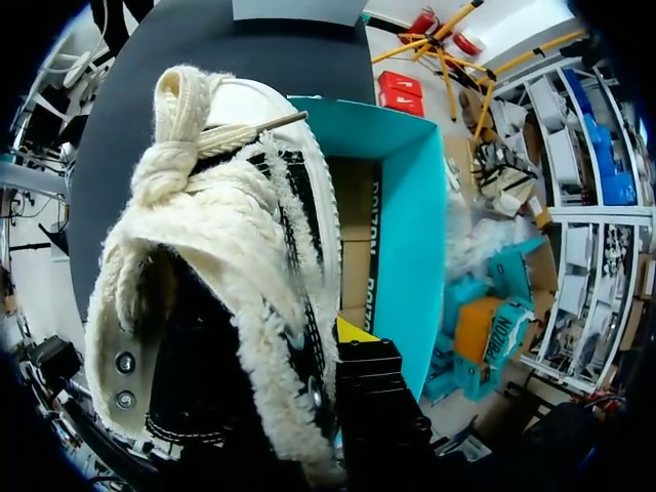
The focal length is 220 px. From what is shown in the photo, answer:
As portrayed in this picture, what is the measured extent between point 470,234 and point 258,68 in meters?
1.390

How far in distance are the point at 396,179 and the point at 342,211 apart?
9.8 centimetres

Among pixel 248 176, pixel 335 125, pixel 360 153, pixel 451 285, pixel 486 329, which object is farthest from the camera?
pixel 451 285

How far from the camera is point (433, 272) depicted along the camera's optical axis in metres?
0.224

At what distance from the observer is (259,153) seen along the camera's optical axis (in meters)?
0.071

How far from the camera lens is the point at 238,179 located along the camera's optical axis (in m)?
0.062

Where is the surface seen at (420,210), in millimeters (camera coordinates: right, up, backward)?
(110, 40, -243)

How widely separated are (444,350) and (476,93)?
2.186m

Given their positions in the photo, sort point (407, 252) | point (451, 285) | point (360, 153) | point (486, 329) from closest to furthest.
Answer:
1. point (407, 252)
2. point (360, 153)
3. point (486, 329)
4. point (451, 285)

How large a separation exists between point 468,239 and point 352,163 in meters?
1.203

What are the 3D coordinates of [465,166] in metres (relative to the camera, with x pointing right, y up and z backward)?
(0.969, 0.548, -1.253)

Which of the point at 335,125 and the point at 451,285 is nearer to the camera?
the point at 335,125

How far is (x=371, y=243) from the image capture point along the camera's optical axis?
1.131 ft

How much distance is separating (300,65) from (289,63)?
22 mm

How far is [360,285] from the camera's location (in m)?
0.354

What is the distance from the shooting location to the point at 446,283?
1259mm

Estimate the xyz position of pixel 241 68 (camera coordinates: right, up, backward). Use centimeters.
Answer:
(-16.5, 32.8, -28.0)

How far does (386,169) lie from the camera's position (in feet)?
1.014

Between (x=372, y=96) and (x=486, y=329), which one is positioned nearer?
(x=372, y=96)

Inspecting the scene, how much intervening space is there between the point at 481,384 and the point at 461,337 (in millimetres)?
410

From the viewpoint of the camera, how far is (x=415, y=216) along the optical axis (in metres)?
0.252

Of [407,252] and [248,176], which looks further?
[407,252]

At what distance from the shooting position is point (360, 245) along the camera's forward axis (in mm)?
350
